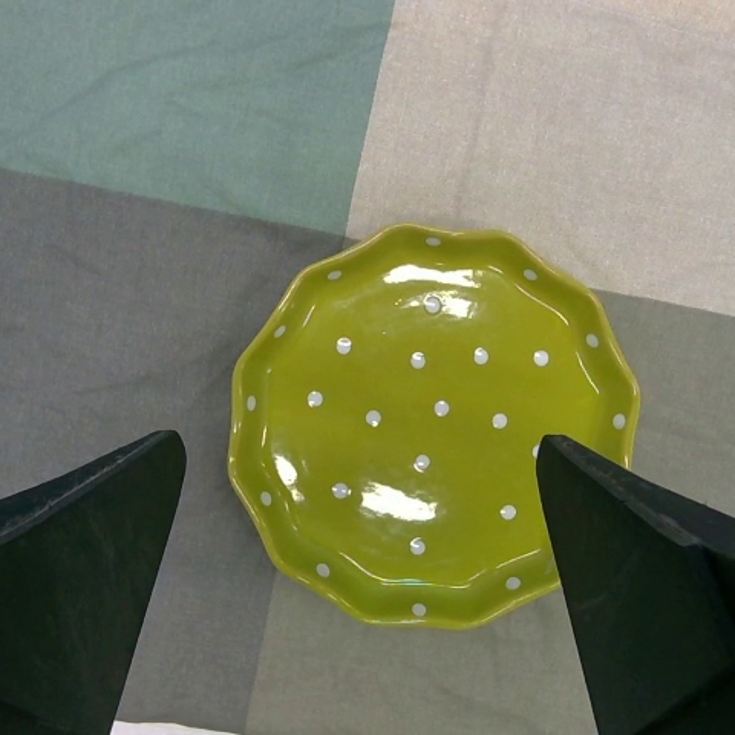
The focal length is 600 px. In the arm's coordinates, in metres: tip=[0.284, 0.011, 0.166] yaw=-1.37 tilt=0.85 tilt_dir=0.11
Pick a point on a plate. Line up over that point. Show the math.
Plate: at (405, 382)
Spot straight below the gripper: (343, 400)
Offset right in the image ≈ 0.030 m
Offset up in the image ≈ 0.008 m
Image right, in the arm's axes = (cos(yaw), sin(yaw)) = (cos(-1.37), sin(-1.37)) = (0.199, -0.980)
Image up, in the arm's axes = (-sin(yaw), cos(yaw)) = (0.980, 0.199)
Move = offset right · image right + offset up · image up = 0.030 · (0.199, -0.980) + 0.008 · (0.980, 0.199) = (0.014, -0.028) m
Goal = tip + move = (0.284, 0.011) + (0.014, -0.028) = (0.298, -0.017) m
Length of the move = √(0.014² + (-0.028)²) = 0.031 m
Lined up already (within 0.02 m)? 0.031 ≥ 0.02, so no
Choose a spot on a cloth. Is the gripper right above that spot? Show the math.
Cloth: at (124, 172)
Spot straight below the gripper: (343, 400)
Offset right in the image ≈ -0.102 m
Offset up in the image ≈ 0.107 m
Image right, in the arm's axes = (cos(yaw), sin(yaw)) = (cos(-1.37), sin(-1.37)) = (0.199, -0.980)
Image up, in the arm's axes = (-sin(yaw), cos(yaw)) = (0.980, 0.199)
Move = offset right · image right + offset up · image up = -0.102 · (0.199, -0.980) + 0.107 · (0.980, 0.199) = (0.085, 0.121) m
Goal = tip + move = (0.284, 0.011) + (0.085, 0.121) = (0.369, 0.132) m
Length of the move = √(0.085² + 0.121²) = 0.148 m
Lined up (within 0.02 m)? 0.148 ≥ 0.02, so no
